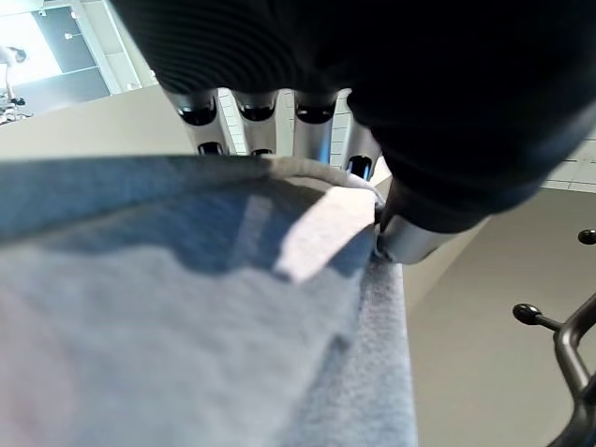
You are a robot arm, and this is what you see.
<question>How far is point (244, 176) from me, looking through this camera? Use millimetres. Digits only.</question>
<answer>130</answer>
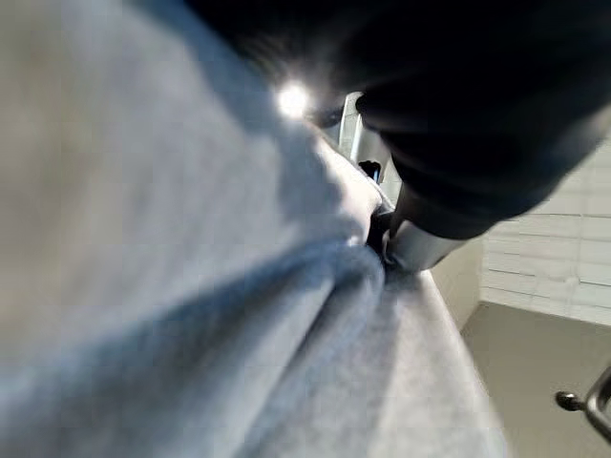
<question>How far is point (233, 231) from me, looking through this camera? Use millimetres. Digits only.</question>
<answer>83</answer>
